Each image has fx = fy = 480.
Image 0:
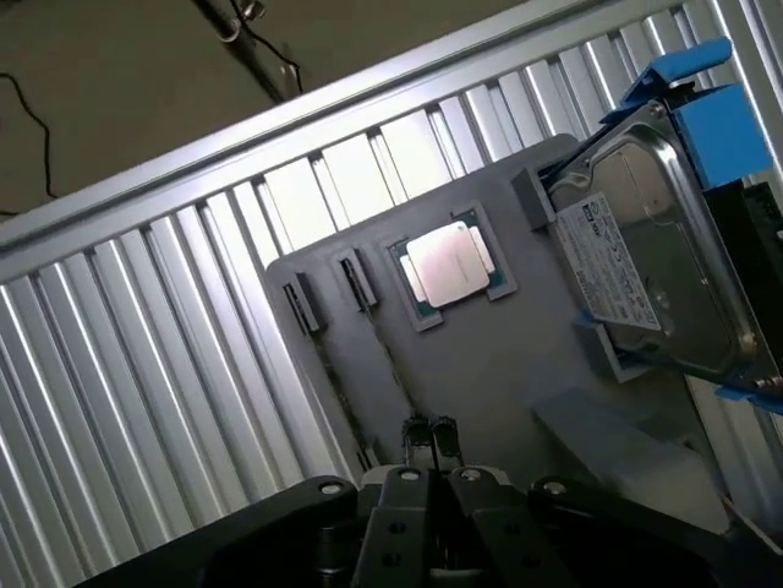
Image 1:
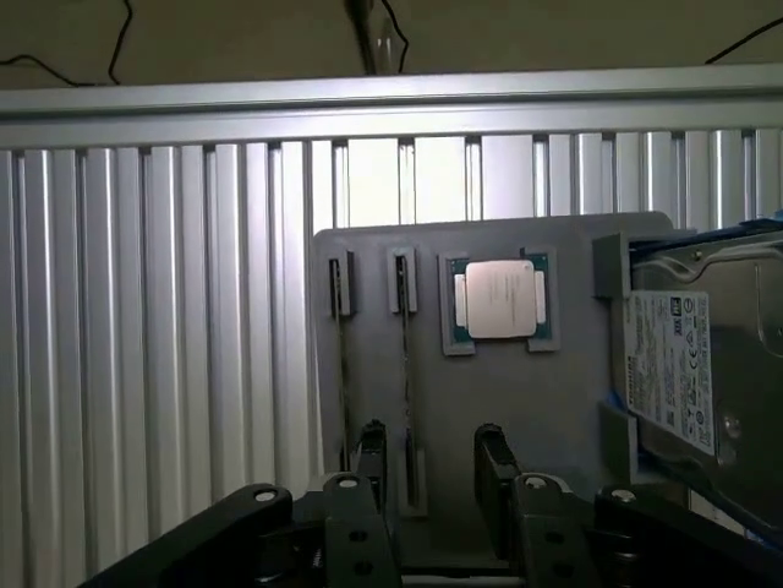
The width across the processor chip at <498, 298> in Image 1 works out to 0.04 m.
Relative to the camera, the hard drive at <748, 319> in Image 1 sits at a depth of 0.15 m.
